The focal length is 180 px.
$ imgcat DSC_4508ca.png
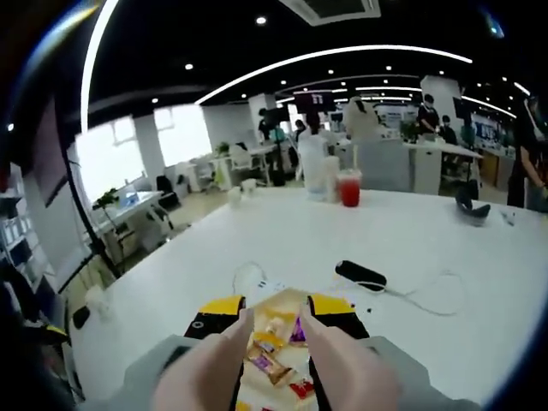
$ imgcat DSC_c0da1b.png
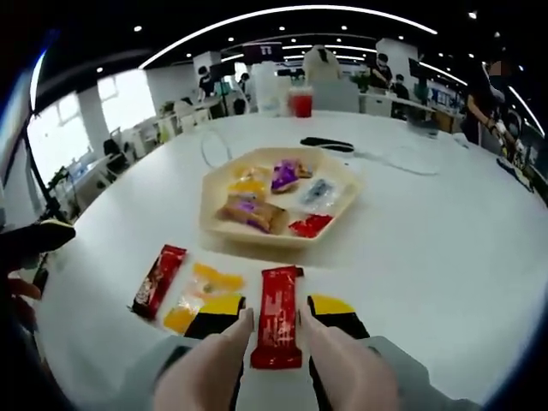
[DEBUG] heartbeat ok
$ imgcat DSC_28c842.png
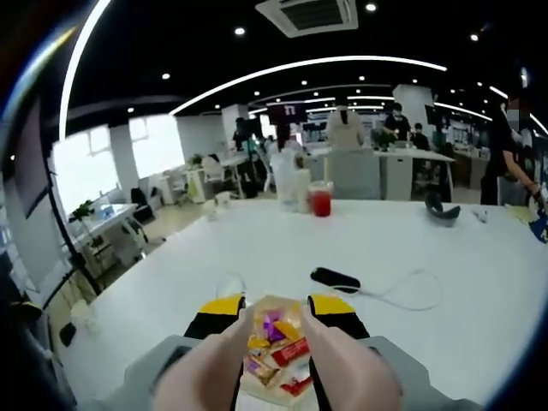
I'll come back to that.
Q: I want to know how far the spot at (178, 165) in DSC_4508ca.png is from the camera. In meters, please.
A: 4.314 metres
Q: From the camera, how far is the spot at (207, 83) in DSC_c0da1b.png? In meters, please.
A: 3.035 metres
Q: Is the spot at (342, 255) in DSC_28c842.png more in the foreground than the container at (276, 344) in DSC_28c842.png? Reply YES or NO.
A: NO
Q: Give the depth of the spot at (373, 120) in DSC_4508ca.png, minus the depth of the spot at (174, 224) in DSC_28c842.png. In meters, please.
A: -1.303 metres
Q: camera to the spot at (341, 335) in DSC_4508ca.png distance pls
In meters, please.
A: 0.059 metres
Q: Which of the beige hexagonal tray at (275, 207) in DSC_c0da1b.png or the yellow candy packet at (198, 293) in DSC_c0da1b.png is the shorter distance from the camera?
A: the yellow candy packet
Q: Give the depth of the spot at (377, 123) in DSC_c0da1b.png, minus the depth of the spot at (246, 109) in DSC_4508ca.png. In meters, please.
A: -5.571 metres
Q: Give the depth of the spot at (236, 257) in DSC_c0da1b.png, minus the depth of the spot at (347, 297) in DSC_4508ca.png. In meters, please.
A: -0.122 metres
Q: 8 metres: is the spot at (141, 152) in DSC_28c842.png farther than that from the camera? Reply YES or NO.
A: NO
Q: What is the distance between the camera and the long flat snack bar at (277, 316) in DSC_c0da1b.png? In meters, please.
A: 0.118 metres
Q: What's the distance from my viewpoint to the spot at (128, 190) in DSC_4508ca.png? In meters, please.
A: 3.206 metres
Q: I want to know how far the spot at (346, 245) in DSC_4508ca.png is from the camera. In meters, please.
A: 0.445 metres
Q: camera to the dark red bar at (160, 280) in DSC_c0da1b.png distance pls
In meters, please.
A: 0.147 metres
